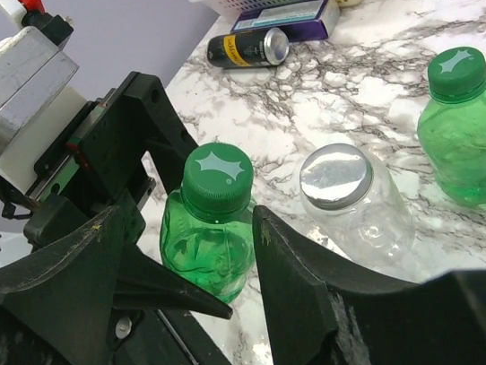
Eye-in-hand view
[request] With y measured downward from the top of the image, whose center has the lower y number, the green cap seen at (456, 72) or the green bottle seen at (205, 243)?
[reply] The green cap.
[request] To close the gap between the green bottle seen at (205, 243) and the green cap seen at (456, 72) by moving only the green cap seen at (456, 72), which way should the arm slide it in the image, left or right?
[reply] Left.
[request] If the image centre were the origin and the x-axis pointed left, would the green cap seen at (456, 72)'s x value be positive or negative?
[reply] Negative.
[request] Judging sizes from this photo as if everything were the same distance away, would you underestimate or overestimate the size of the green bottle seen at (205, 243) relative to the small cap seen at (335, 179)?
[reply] Overestimate.
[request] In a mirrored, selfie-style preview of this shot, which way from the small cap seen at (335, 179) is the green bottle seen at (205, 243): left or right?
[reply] Right.
